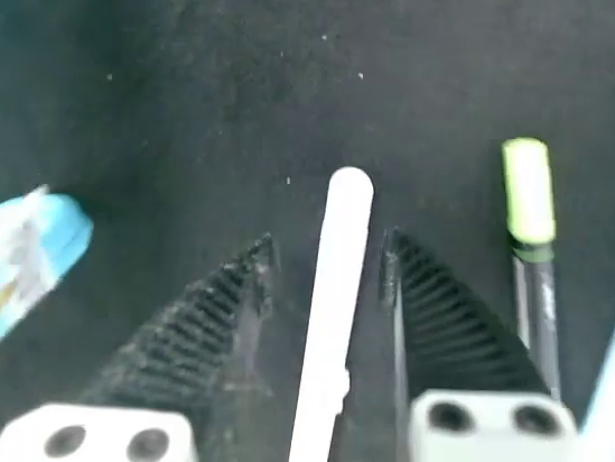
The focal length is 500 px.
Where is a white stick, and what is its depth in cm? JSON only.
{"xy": [343, 238], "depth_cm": 14.7}
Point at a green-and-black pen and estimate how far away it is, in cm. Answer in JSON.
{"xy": [527, 175], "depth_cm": 13.8}
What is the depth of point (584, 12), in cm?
13.0
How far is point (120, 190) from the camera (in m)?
0.144
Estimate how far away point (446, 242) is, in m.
0.148
